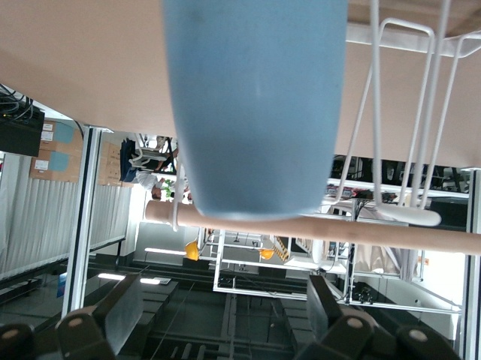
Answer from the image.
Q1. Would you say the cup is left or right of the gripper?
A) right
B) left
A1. A) right

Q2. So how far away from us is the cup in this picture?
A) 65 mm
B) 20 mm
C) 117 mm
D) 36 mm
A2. C) 117 mm

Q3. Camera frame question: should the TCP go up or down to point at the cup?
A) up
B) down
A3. A) up

